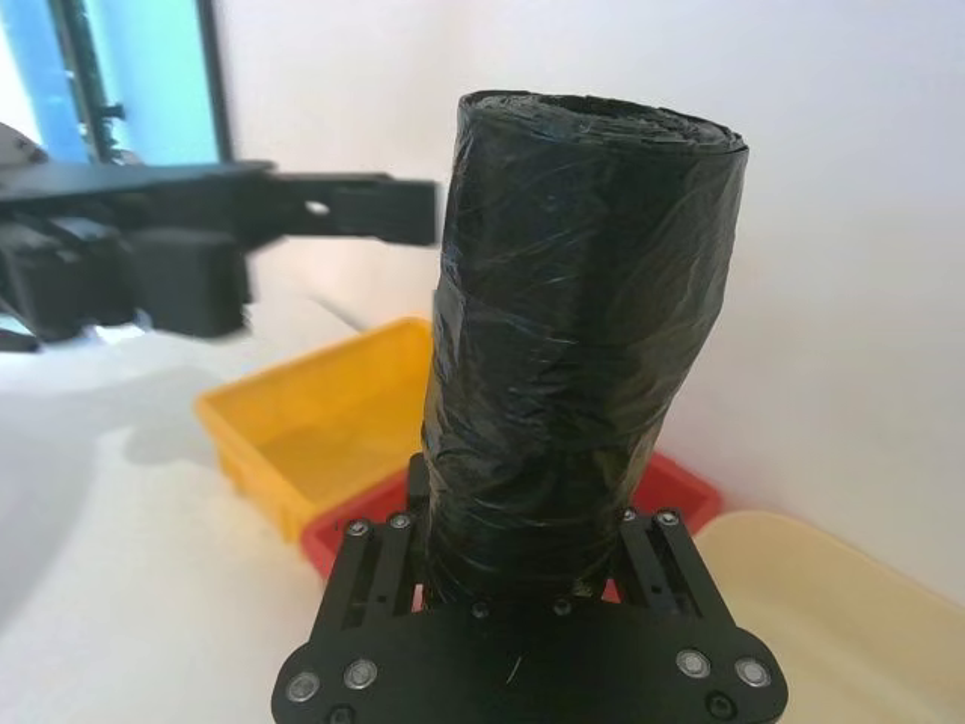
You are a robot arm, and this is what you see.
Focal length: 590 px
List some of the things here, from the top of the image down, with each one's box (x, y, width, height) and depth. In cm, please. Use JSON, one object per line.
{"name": "yellow plastic bin", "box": [196, 318, 235, 223], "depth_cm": 54.9}
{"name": "red plastic bin", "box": [302, 454, 420, 125], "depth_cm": 44.3}
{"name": "beige plastic bin", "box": [697, 511, 268, 213], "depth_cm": 37.9}

